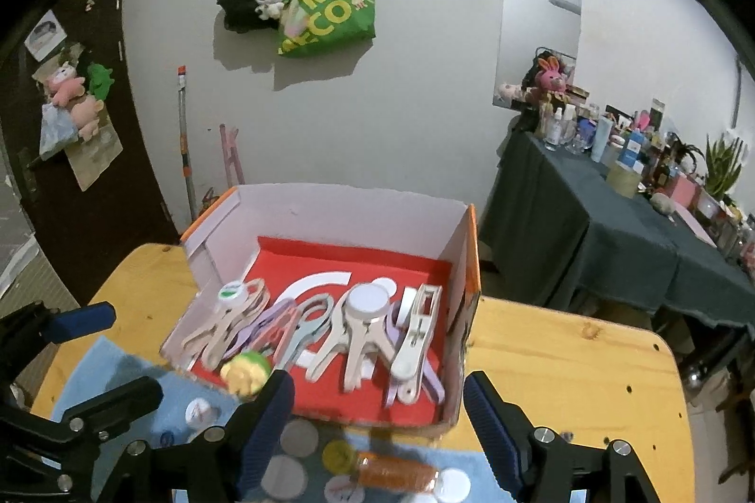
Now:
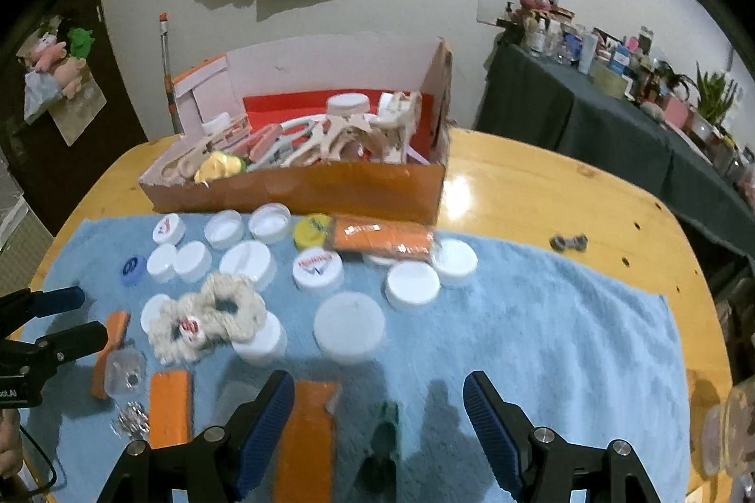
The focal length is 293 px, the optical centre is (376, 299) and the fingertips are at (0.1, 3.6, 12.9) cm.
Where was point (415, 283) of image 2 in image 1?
out of view
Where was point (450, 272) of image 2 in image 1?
[447, 501]
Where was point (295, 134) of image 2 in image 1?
[315, 321]
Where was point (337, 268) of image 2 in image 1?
[361, 497]
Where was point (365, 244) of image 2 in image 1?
[383, 485]
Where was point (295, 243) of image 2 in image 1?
[324, 467]
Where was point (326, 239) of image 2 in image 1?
[351, 471]
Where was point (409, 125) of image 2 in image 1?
[428, 343]
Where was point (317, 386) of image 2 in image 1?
out of view
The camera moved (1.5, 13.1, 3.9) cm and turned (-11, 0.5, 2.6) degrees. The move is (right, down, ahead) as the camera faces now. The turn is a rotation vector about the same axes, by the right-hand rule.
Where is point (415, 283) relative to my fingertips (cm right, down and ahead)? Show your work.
In image 1: out of view, so can't triangulate
Estimated depth ≈ 16.6 cm
Right of the camera = (x - centre x) · depth / focal length = (415 - 376) · 16.6 / 293 = 2.2 cm
Down from the camera = (y - centre y) · depth / focal length = (283 - 299) · 16.6 / 293 = -0.9 cm
From the fingertips = (right, down, depth) - fingertips = (2.2, -0.9, 16.6) - (0.1, 3.6, 12.9) = (2.1, -4.5, 3.7) cm
Would closing now pinch that exact spot? no
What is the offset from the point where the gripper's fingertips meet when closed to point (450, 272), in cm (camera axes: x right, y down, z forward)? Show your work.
In image 1: (447, 501)
Lens distortion: too large to triangulate
Estimated depth ≈ 16.9 cm
Right of the camera = (x - centre x) · depth / focal length = (450 - 376) · 16.9 / 293 = 4.3 cm
Down from the camera = (y - centre y) · depth / focal length = (272 - 299) · 16.9 / 293 = -1.6 cm
From the fingertips = (right, down, depth) - fingertips = (4.3, -1.6, 16.9) - (0.1, 3.6, 12.9) = (4.2, -5.2, 4.0) cm
Would closing now pinch that exact spot? no
